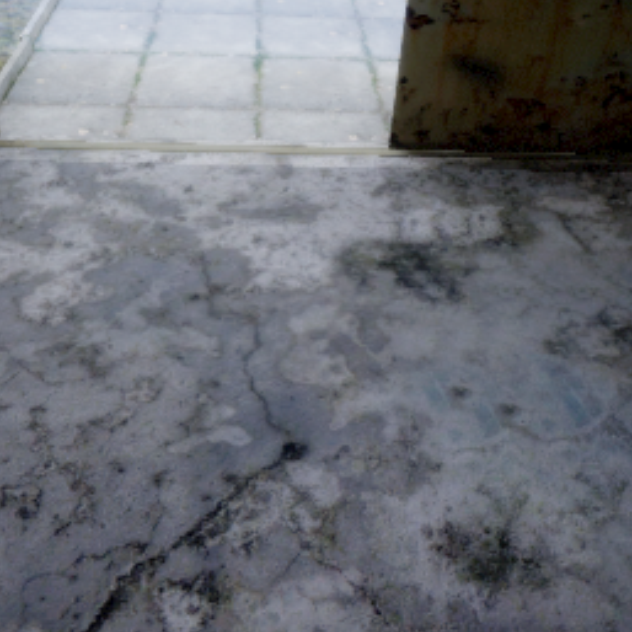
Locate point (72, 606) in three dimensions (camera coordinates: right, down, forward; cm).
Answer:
(-88, 102, 302)

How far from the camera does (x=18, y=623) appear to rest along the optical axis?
2967mm

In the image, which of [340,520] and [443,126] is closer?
[340,520]

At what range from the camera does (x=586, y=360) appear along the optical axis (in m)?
4.10

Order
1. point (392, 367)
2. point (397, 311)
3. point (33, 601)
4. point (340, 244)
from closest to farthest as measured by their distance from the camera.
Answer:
point (33, 601)
point (392, 367)
point (397, 311)
point (340, 244)

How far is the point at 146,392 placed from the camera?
3.76 m

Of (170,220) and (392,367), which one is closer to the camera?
(392,367)

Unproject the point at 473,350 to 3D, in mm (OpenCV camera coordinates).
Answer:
(798, 147, 4093)

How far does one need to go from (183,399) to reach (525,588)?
5.39 ft

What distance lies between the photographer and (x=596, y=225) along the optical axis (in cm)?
498

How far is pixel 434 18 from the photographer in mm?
4822

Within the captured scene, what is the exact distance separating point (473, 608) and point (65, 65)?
5349 mm

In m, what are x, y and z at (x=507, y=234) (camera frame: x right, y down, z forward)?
(1.18, -0.53, 4.84)

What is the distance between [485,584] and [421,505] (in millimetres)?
387

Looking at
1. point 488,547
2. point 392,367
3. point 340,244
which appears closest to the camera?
point 488,547

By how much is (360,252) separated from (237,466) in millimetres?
1632

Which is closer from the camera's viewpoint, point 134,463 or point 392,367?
point 134,463

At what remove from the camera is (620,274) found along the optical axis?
15.2 feet

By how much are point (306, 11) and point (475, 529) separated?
5.88 meters

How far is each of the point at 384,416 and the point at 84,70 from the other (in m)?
4.30

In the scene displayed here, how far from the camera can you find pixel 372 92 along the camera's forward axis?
6.38m

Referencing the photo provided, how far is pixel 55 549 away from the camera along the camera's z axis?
3175mm

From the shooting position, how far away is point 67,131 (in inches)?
222
